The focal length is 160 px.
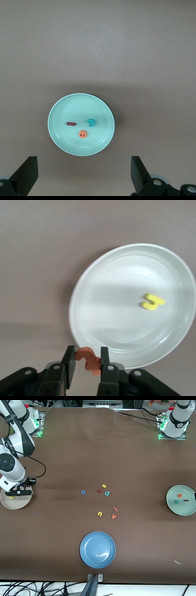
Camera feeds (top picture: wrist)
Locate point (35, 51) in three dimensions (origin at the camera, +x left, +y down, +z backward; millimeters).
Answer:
(177, -133, -445)

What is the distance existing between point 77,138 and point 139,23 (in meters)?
0.376

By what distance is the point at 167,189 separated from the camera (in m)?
0.099

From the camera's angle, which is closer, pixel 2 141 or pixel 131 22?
pixel 131 22

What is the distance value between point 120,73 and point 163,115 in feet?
0.593

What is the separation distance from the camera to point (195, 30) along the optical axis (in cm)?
42.4

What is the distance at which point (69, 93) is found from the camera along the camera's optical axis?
469 mm

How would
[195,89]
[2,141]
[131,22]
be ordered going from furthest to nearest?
[2,141] > [195,89] > [131,22]

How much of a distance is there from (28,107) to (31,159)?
1.237ft

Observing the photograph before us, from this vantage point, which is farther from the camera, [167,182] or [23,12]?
[167,182]

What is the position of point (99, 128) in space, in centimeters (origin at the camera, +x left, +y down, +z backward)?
(-0.4, 9.5, -48.4)

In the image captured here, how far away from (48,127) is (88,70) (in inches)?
8.04

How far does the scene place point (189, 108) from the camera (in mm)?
470

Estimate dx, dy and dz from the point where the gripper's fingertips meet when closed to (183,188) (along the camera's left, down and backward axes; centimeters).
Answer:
(-6.7, -0.8, 6.6)

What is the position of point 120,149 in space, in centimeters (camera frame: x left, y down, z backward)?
(-7.2, 16.5, -50.4)

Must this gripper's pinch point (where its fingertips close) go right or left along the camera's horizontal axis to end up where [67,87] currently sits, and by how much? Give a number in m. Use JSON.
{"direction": "left", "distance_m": 0.076}

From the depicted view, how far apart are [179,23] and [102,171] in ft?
1.632

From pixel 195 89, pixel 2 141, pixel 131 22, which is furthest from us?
pixel 2 141

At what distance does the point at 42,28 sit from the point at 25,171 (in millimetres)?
408

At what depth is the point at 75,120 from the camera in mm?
482

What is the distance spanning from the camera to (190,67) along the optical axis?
17.52 inches

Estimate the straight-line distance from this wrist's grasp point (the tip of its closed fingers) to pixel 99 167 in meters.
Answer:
0.394

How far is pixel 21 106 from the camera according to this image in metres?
0.481

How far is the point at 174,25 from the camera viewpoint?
0.423 metres

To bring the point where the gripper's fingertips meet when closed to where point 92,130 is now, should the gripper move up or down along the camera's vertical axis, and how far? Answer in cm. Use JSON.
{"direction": "down", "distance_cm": 3.7}

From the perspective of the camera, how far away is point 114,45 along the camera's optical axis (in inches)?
17.20
